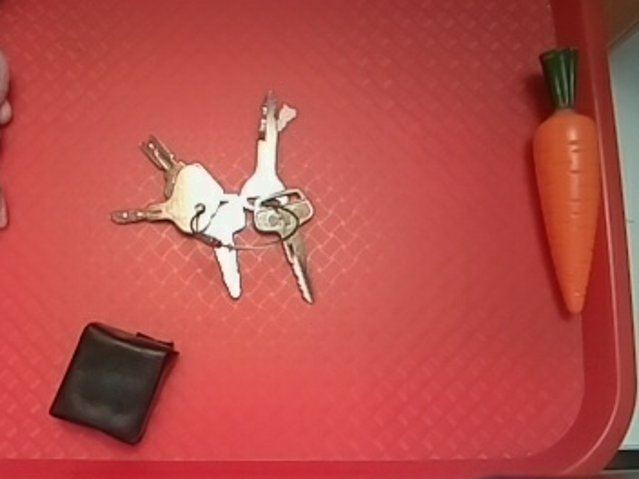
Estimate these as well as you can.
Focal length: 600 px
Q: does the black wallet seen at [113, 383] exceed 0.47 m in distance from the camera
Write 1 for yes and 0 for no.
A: 0
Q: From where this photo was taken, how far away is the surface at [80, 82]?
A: Close to 0.302 m.
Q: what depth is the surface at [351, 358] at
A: The surface at [351, 358] sits about 0.294 m away.
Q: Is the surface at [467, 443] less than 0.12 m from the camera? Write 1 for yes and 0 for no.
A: 0
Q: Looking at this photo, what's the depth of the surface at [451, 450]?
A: 0.293 m.
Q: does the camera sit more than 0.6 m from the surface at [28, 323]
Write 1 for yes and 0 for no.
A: 0
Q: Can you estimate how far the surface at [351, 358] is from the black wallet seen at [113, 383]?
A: 0.115 m or so.
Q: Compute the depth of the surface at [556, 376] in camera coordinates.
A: The camera is 0.312 m from the surface at [556, 376].
